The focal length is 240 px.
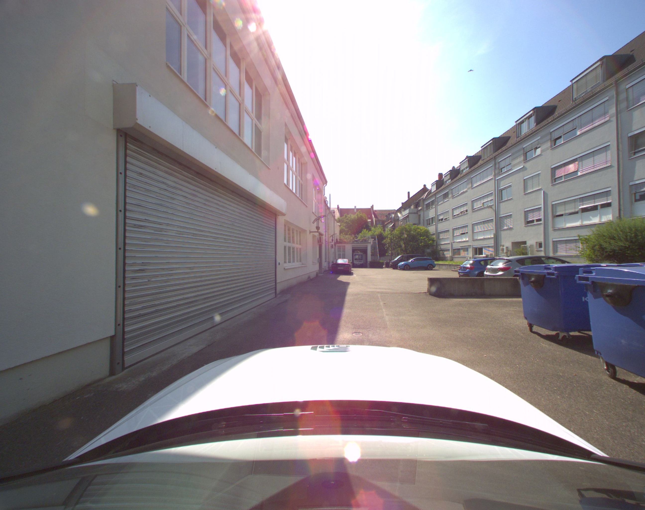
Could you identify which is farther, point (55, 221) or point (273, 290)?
point (273, 290)

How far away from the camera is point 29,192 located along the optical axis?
2350 millimetres

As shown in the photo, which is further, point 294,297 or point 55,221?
point 294,297

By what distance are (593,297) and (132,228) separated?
609 centimetres

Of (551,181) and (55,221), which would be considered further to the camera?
(551,181)

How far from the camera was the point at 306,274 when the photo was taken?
1507 cm

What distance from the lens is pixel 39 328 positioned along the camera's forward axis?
7.90ft

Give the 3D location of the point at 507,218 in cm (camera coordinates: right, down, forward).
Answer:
(1933, -371, 2590)

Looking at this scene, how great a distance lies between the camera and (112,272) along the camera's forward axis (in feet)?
10.2

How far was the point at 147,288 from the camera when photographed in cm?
366

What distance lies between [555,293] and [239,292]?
6.63 metres

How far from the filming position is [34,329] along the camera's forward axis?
2374mm

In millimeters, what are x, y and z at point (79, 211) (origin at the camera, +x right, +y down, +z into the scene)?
(-2845, -478, 2771)

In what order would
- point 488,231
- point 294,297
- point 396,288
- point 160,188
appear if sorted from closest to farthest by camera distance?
point 160,188 < point 294,297 < point 396,288 < point 488,231

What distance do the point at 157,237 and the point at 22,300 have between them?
174 centimetres

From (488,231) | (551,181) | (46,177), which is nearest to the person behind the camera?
(46,177)

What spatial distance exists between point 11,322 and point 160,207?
86.8 inches

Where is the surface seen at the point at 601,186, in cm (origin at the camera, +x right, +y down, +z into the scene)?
(1905, -461, 1678)

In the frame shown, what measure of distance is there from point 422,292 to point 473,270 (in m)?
6.92

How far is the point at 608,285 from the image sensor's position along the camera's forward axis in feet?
8.98

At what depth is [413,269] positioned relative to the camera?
1088 inches

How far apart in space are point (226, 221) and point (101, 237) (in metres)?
2.95

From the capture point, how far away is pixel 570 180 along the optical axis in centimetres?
1892
